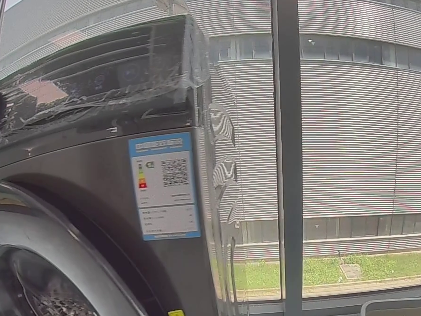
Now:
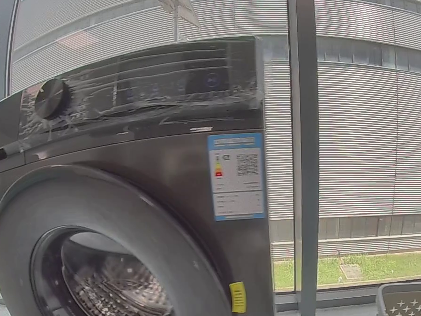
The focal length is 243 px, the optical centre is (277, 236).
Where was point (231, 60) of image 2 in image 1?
[154, 46]
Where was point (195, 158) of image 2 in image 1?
[117, 167]
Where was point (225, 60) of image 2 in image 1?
[147, 47]
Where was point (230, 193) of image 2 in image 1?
[157, 208]
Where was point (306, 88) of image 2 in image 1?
[288, 85]
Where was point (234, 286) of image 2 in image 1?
[173, 315]
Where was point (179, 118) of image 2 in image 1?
[99, 121]
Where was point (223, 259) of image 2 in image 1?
[159, 283]
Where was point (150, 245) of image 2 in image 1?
[74, 268]
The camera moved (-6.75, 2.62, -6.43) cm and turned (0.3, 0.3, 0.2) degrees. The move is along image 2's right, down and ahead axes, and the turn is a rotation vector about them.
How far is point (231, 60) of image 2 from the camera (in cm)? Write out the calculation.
Match in image 1: (154, 46)
Lens distortion: too large to triangulate
Estimated depth ≈ 25.0 cm
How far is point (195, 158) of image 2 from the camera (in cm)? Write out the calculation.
Match in image 1: (117, 167)
Lens distortion: too large to triangulate
Estimated depth ≈ 28.6 cm
